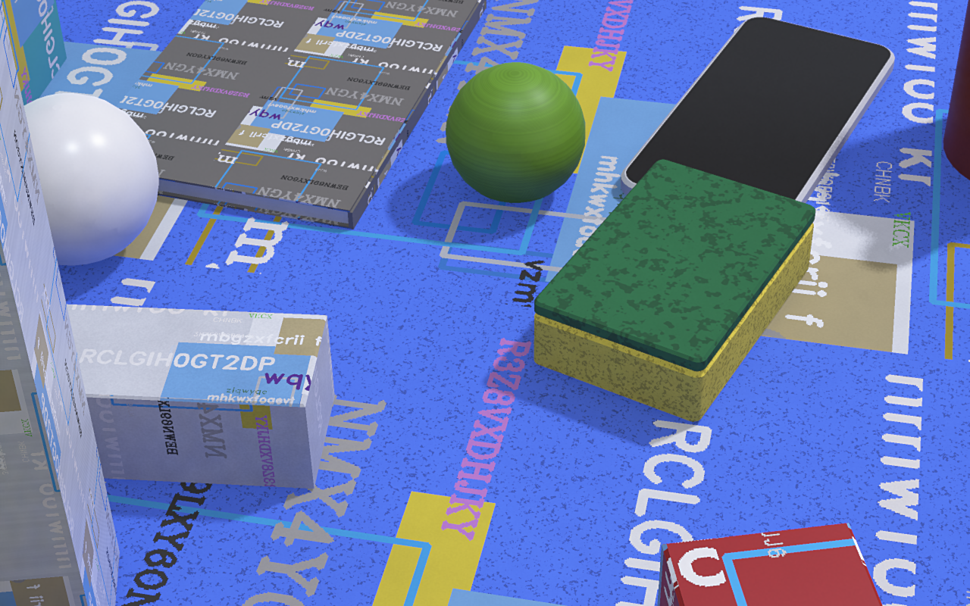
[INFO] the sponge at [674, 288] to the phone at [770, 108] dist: 16 cm
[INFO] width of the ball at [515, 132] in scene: 6 cm
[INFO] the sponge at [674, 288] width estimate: 7 cm
